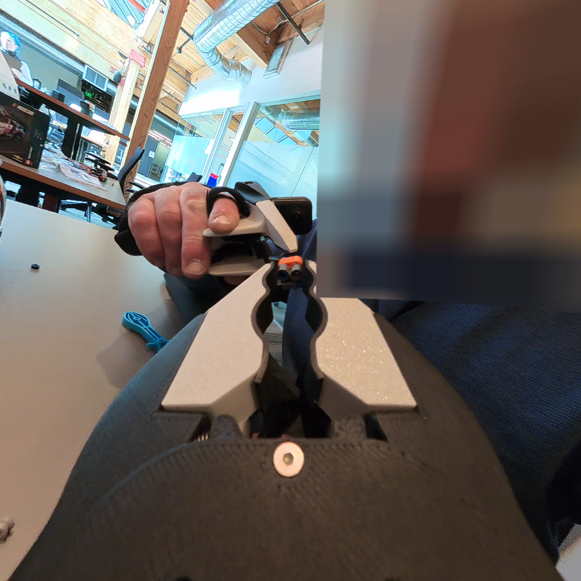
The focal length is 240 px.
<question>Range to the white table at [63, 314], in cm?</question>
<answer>25.8 cm</answer>
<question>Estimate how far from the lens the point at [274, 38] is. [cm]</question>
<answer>354.7 cm</answer>
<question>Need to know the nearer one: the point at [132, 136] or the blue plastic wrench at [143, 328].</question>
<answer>the blue plastic wrench at [143, 328]</answer>
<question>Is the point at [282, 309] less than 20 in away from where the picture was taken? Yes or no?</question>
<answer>no</answer>
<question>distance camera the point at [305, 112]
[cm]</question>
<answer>370.1 cm</answer>
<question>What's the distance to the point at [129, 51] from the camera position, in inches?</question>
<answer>186.0 in</answer>
